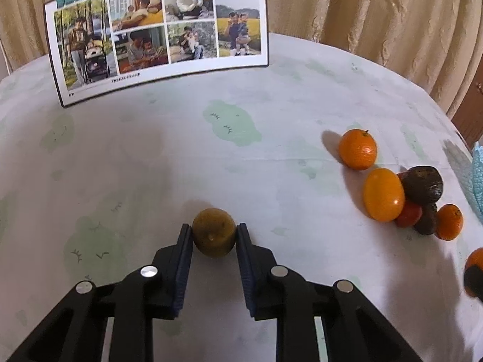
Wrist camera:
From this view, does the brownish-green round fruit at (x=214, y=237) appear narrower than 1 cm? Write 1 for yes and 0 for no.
0
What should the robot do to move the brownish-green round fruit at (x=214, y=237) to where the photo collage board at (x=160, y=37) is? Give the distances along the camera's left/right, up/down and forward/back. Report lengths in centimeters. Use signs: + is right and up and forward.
[-6.6, +20.0, +10.9]
